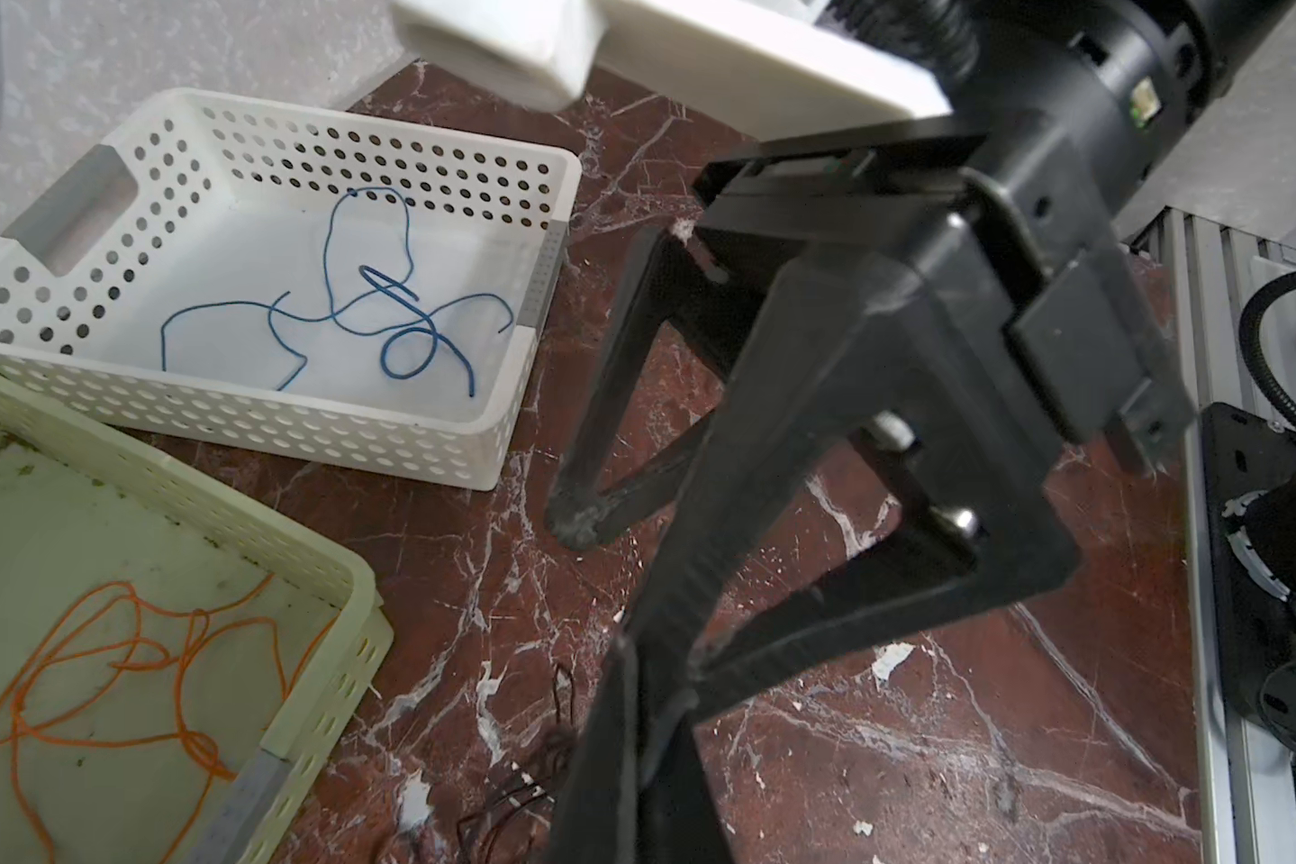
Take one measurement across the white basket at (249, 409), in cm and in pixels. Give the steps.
Physical size: about 30.5 cm
Edges: (7, 228), (544, 324)
Size in the image = sqrt((544 - 7)^2 + (324 - 228)^2) = 546 px
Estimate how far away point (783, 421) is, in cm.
8.5
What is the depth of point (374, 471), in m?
0.36
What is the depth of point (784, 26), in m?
0.09
